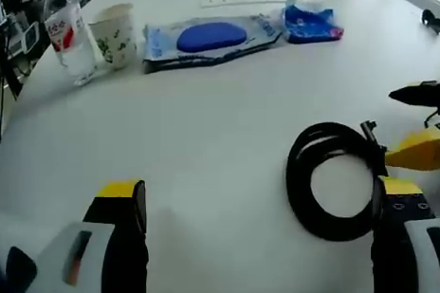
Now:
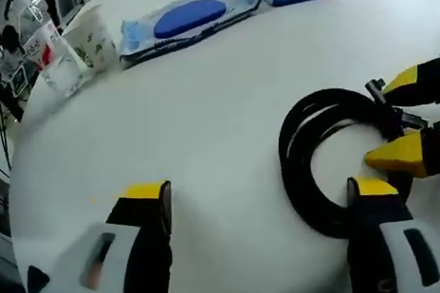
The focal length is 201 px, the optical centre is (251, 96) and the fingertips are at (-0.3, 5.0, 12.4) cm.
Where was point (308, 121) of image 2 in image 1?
[312, 145]
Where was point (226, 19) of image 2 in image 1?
[247, 47]
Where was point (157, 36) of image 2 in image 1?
[181, 49]
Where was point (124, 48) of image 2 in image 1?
[148, 53]
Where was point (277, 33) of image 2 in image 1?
[290, 69]
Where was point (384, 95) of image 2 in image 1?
[373, 135]
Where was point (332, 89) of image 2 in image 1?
[334, 123]
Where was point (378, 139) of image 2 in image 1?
[365, 169]
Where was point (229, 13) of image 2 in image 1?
[250, 42]
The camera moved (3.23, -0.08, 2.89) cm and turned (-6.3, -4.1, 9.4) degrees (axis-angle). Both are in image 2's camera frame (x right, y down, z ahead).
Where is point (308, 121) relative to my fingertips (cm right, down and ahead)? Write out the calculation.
In image 1: (312, 145)
Lens distortion: too large to triangulate
Depth by eye ≈ 14.2 cm
Right of the camera ≈ 4.2 cm
Down from the camera ≈ 1.8 cm
Offset = (right, down, depth) - fingertips = (4.2, 1.8, 14.2) - (-0.3, 5.0, 12.4) = (4.5, -3.2, 1.8) cm
Between the fingers? no
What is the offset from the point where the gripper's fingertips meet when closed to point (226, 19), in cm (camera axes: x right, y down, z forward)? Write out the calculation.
In image 1: (247, 47)
Lens distortion: too large to triangulate
Depth by eye ≈ 24.8 cm
Right of the camera ≈ -3.3 cm
Down from the camera ≈ -10.1 cm
Offset = (right, down, depth) - fingertips = (-3.3, -10.1, 24.8) - (-0.3, 5.0, 12.4) = (-3.0, -15.1, 12.4) cm
Between the fingers? no
